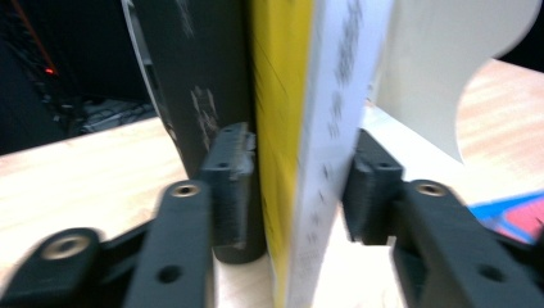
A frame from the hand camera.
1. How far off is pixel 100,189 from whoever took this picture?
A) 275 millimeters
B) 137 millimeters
A)
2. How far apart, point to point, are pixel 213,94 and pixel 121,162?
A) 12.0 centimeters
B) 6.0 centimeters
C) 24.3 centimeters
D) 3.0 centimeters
C)
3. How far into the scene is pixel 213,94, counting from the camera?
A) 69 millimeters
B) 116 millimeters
B)
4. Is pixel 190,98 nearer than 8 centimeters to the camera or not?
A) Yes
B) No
B)
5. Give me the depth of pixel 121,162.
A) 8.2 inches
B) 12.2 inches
B)
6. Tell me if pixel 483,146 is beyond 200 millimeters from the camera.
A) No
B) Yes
B)
